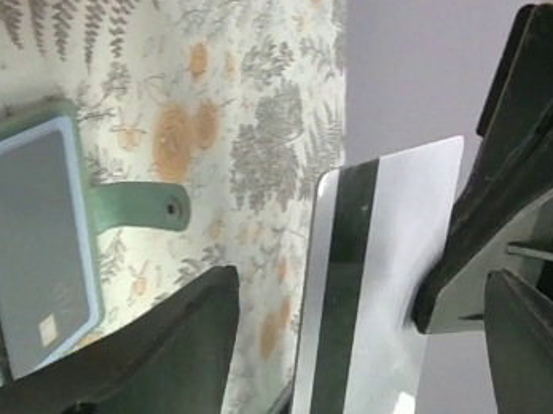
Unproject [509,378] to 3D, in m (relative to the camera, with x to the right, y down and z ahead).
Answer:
(0.043, 0.032, 0.123)

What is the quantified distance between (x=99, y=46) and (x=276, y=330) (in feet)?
1.047

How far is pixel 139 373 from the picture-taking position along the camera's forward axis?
0.093 m

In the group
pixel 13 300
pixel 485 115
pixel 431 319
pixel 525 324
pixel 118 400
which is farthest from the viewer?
pixel 13 300

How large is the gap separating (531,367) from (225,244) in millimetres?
362

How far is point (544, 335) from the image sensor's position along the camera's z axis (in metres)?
0.099

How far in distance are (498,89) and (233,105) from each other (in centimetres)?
24.6

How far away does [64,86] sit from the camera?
0.294m

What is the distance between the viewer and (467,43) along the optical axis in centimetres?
71.5

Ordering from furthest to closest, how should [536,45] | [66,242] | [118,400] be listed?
[66,242] > [536,45] > [118,400]

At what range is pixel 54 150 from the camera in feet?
0.904

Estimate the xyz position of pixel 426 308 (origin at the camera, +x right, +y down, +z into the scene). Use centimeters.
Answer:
(3.6, 2.4, 16.2)

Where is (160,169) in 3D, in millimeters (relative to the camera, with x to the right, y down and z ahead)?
(-59, -20, 373)

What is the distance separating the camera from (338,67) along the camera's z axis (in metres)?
0.690

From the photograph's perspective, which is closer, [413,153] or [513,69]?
[413,153]

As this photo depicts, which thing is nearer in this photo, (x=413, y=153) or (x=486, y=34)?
(x=413, y=153)

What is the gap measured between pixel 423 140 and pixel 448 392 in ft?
1.046

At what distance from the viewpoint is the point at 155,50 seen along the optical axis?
359 millimetres

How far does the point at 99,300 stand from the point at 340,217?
0.698ft

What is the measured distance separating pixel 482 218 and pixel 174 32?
24.6 cm

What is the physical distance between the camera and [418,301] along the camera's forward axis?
0.538ft

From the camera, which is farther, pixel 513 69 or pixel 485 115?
pixel 485 115

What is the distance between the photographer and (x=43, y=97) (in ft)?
0.932
